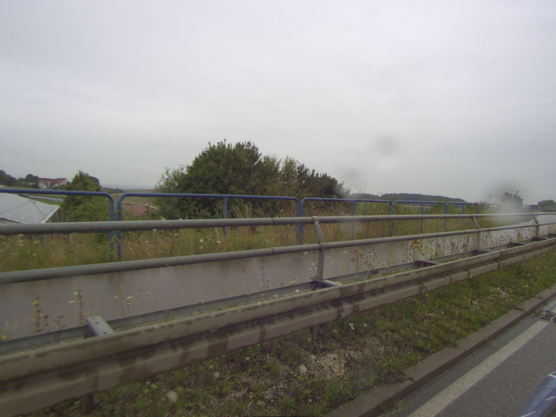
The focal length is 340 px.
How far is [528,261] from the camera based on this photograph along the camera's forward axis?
6.78m

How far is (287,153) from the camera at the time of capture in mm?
36989

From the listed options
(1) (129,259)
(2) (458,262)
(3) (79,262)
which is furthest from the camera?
(2) (458,262)

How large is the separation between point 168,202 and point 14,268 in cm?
2482

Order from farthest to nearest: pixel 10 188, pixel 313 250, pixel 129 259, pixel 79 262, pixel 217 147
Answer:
pixel 217 147 > pixel 313 250 > pixel 129 259 > pixel 79 262 > pixel 10 188

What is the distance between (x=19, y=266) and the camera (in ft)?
16.8

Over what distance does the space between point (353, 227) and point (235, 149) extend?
2335cm

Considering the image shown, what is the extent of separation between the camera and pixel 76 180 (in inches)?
2109

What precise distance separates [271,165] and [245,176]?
3005 millimetres

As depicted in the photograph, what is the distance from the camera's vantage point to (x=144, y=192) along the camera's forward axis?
594cm

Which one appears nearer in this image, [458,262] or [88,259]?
[88,259]

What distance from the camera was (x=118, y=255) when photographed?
5.68 meters

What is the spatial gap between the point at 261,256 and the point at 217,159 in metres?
26.3

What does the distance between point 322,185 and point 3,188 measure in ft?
115

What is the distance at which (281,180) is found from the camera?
37502 mm

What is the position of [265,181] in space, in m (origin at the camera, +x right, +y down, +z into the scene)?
(-1.27, -2.58, 34.65)

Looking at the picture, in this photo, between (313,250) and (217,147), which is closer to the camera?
(313,250)

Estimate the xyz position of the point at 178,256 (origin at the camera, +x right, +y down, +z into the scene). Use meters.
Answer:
(-1.77, 0.82, 6.14)

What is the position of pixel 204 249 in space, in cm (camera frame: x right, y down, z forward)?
(-147, 78, 691)

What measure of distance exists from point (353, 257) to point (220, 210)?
74.1ft

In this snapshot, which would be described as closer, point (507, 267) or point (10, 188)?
point (10, 188)

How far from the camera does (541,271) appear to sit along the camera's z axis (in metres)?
6.82

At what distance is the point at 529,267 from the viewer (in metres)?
6.42
